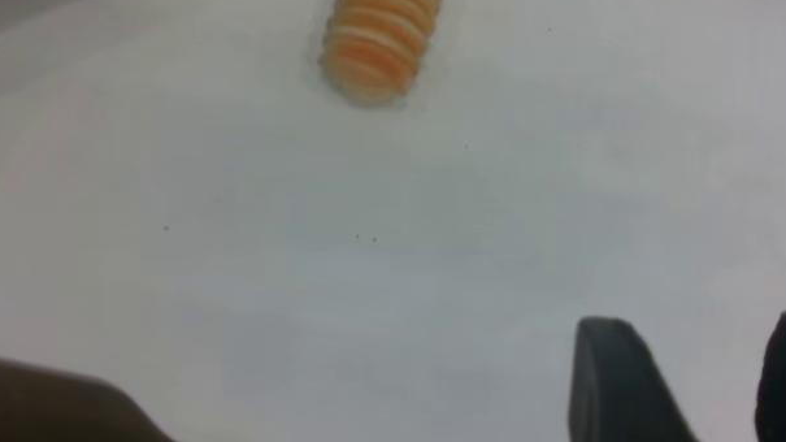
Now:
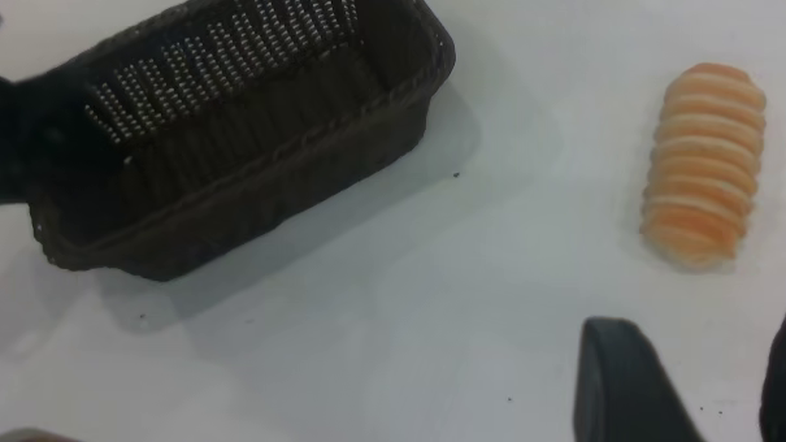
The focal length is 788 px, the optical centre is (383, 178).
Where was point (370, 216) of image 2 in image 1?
[19, 22]
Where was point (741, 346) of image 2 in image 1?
[401, 180]
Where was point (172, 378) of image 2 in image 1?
out of view
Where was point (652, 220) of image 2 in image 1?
[332, 51]
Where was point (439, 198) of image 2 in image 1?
[106, 9]
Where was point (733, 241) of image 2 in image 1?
[405, 78]
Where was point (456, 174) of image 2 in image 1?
out of view
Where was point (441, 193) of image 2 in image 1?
[108, 3]
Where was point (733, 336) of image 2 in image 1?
[395, 170]
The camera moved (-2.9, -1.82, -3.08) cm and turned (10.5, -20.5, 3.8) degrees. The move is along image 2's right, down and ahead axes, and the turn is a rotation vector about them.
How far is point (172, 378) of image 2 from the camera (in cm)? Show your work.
Same point in image 1: out of view, so can't triangulate
Depth by eye: about 53.8 cm
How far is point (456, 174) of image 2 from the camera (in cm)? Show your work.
Same point in image 1: out of view, so can't triangulate
Depth by eye: about 57.6 cm
